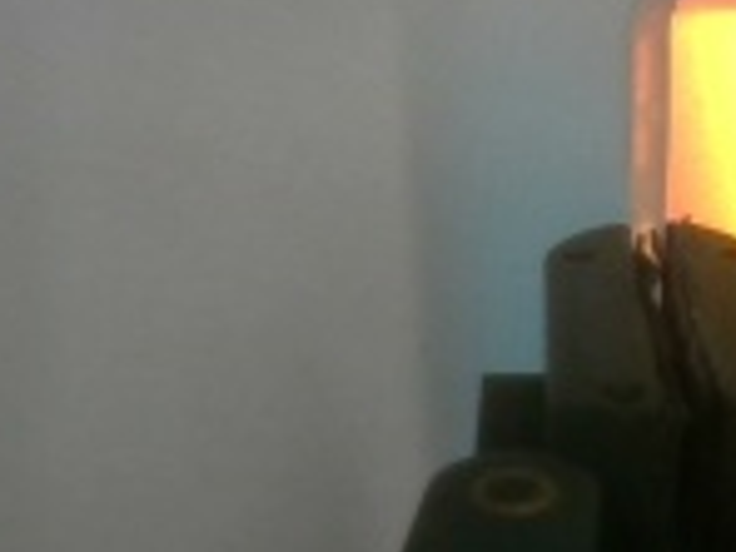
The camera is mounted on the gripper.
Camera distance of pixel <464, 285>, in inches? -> Close to 5.9 in.
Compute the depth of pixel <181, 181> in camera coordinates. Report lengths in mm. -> It's about 148 mm away.
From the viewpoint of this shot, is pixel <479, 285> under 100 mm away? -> no
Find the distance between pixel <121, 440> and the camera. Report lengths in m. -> 0.141 m, roughly.
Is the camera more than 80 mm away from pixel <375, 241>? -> yes
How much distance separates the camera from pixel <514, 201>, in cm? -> Depth: 15.2 cm.
